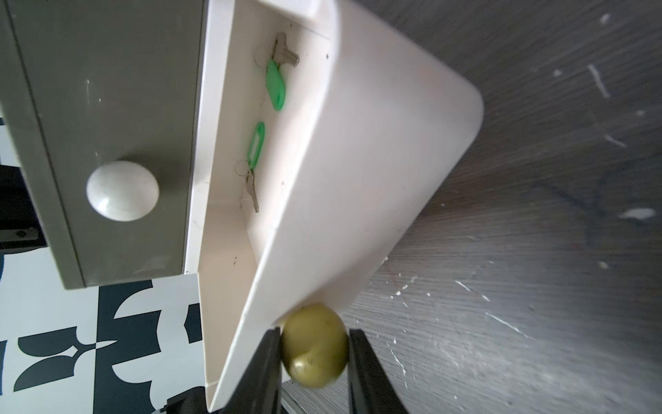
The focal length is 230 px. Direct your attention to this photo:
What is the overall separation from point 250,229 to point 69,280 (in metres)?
0.13

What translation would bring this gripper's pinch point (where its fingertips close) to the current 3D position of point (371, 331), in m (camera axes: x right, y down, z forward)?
(0.047, 0.056, 0.121)

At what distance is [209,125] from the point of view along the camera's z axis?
125mm

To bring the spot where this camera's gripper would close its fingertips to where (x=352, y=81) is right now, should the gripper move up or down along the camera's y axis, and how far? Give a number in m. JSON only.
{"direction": "up", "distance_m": 0.075}

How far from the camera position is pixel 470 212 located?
0.15 meters

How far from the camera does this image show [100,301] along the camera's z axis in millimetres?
561

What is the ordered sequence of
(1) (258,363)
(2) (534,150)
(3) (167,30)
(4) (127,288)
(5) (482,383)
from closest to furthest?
(1) (258,363) → (3) (167,30) → (2) (534,150) → (5) (482,383) → (4) (127,288)

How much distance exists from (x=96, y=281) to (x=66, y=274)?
1.5cm

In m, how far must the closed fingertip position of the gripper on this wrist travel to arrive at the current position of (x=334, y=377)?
0.02

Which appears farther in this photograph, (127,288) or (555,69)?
(127,288)

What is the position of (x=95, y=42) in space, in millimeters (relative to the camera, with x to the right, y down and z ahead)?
(-89, -61, 92)

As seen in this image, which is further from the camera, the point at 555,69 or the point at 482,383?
the point at 482,383

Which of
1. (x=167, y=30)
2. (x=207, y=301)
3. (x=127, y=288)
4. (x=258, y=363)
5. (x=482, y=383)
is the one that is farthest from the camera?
(x=127, y=288)

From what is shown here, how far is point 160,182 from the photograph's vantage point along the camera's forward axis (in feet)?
0.43

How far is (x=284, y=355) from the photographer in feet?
0.26

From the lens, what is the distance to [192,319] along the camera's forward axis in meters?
0.66

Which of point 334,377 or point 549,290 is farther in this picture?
point 549,290

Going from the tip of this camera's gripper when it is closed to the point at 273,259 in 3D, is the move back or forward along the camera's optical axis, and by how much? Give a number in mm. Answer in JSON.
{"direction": "back", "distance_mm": 24}

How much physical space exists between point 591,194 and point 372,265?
0.10m

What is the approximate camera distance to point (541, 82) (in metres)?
0.12

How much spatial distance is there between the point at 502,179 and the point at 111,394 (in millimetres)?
843

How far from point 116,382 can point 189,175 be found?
71.5cm

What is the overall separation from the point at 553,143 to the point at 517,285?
7.1 cm

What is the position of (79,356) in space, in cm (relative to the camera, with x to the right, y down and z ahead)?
(-54.8, 31.5, 52.7)

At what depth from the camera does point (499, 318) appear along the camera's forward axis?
133 millimetres

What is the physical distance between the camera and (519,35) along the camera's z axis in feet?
0.41

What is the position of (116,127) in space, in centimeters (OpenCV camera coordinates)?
(-9.6, -3.6, 10.9)
